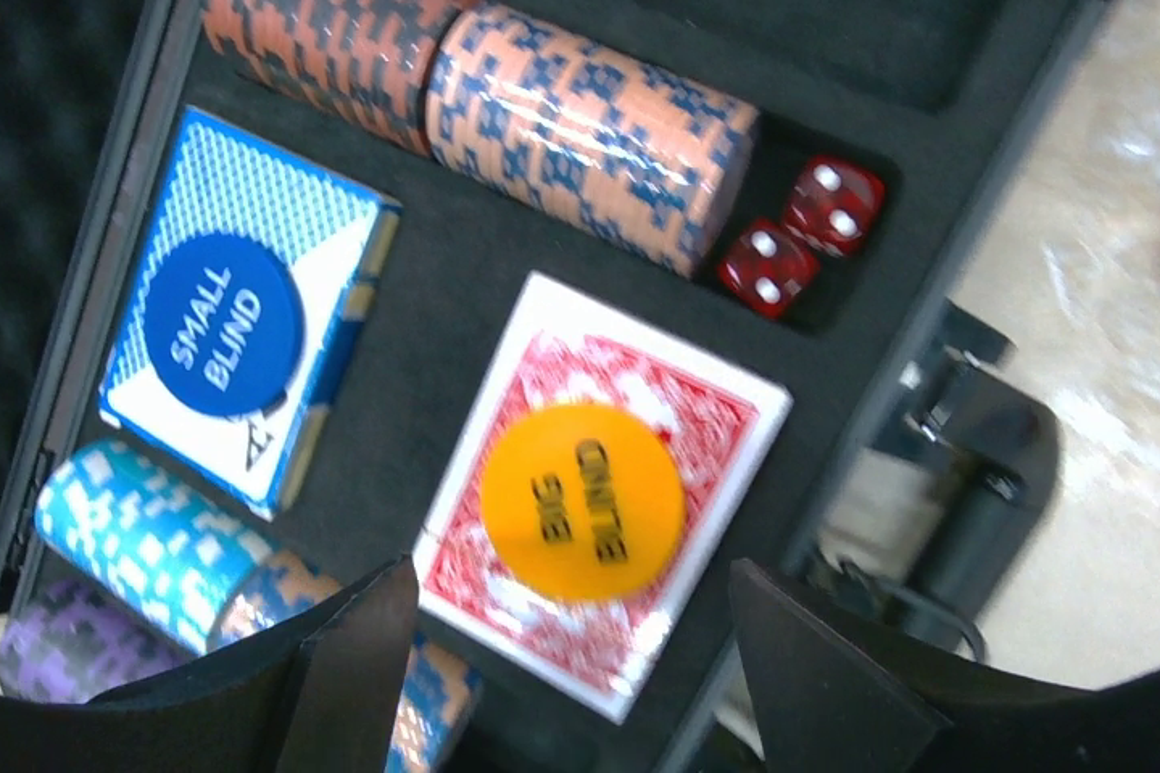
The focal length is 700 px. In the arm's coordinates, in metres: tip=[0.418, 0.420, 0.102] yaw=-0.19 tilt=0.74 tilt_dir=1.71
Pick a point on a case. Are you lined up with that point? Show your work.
Case: pixel (901, 84)
Spot straight below the gripper: (594, 546)
Error right in the image ≈ 0.068 m
Error up in the image ≈ 0.108 m
Image right, in the arm's axes = (cos(yaw), sin(yaw)) = (cos(-0.19), sin(-0.19)) = (0.982, -0.189)
Image up, in the arm's axes = (-sin(yaw), cos(yaw)) = (0.189, 0.982)
Move = error right · image right + error up · image up = 0.068 · (0.982, -0.189) + 0.108 · (0.189, 0.982) = (0.087, 0.093) m
Goal = tip + move = (0.418, 0.420) + (0.087, 0.093) = (0.505, 0.513) m
Length of the move = √(0.087² + 0.093²) = 0.127 m
Lined up (within 0.02 m)? 0.127 ≥ 0.02, so no
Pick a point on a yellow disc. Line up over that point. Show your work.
Yellow disc: pixel (584, 495)
Spot straight below the gripper: (594, 546)
Error right in the image ≈ -0.003 m
Error up in the image ≈ 0.013 m
Image right, in the arm's axes = (cos(yaw), sin(yaw)) = (cos(-0.19), sin(-0.19)) = (0.982, -0.189)
Image up, in the arm's axes = (-sin(yaw), cos(yaw)) = (0.189, 0.982)
Move = error right · image right + error up · image up = -0.003 · (0.982, -0.189) + 0.013 · (0.189, 0.982) = (0.000, 0.013) m
Goal = tip + move = (0.418, 0.420) + (0.000, 0.013) = (0.418, 0.433) m
Length of the move = √(0.000² + 0.013²) = 0.013 m
Lined up to begin with (within 0.02 m)? 0.013 < 0.02, so yes
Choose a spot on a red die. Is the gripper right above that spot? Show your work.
Red die: pixel (840, 192)
Spot straight below the gripper: (594, 546)
Error right in the image ≈ 0.054 m
Error up in the image ≈ 0.082 m
Image right, in the arm's axes = (cos(yaw), sin(yaw)) = (cos(-0.19), sin(-0.19)) = (0.982, -0.189)
Image up, in the arm's axes = (-sin(yaw), cos(yaw)) = (0.189, 0.982)
Move = error right · image right + error up · image up = 0.054 · (0.982, -0.189) + 0.082 · (0.189, 0.982) = (0.069, 0.070) m
Goal = tip + move = (0.418, 0.420) + (0.069, 0.070) = (0.487, 0.490) m
Length of the move = √(0.069² + 0.070²) = 0.098 m
Lined up (within 0.02 m)? 0.098 ≥ 0.02, so no
